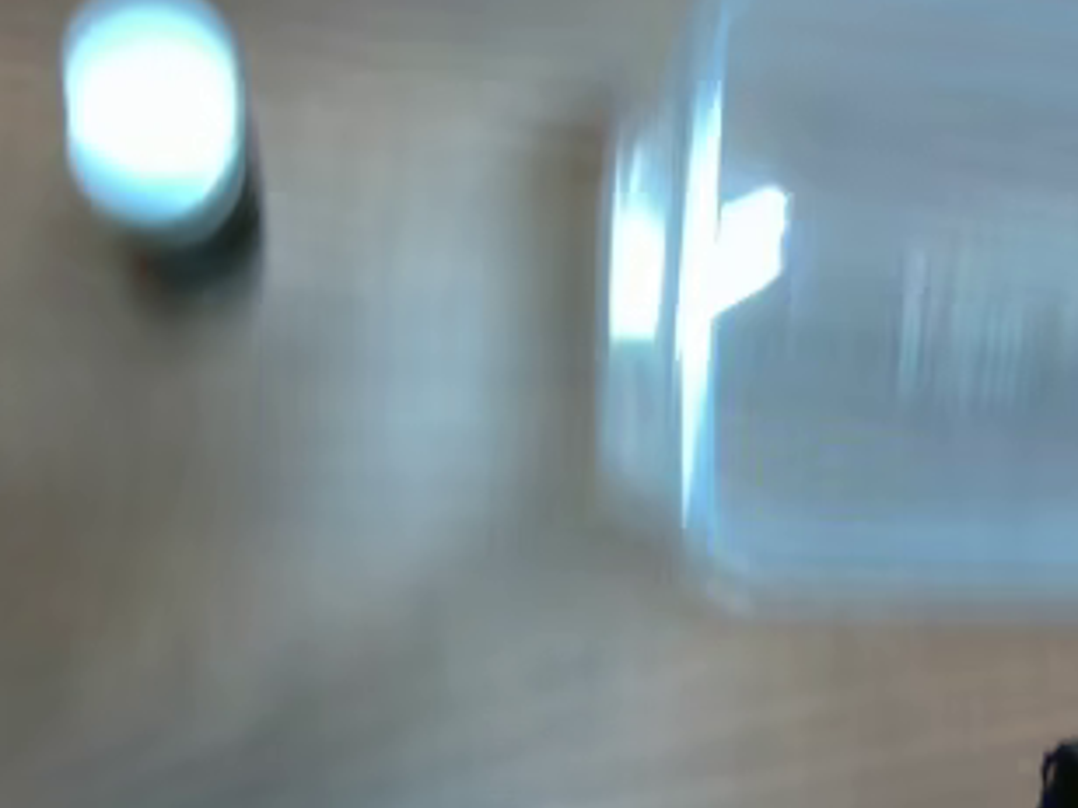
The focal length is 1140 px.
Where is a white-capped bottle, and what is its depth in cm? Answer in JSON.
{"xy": [159, 96], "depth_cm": 18.5}
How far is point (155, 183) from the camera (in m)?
0.19
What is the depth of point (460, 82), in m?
0.31
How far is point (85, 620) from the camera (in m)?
0.29
